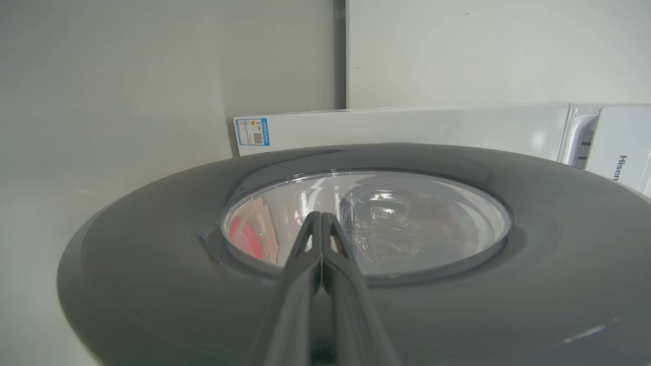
From the camera, the surface at x=108, y=130 is more distant than the surface at x=62, y=186 by 6 cm.
In this image, the depth of the surface at x=55, y=59 is roughly 35 cm.
The z-distance from the camera to the surface at x=129, y=121 is 45 cm.
The Euclidean distance from the surface at x=76, y=134 to the surface at x=108, y=130 measures 5 cm.
As the crow flies, the surface at x=63, y=224 to the surface at x=129, y=121 is 21 cm.
The distance between the lens and the surface at x=102, y=183 is 41 cm.
In this image, the depth of the surface at x=63, y=224 is roughly 36 cm.
As the crow flies, the surface at x=62, y=186 to the surface at x=102, y=183 is 5 cm.
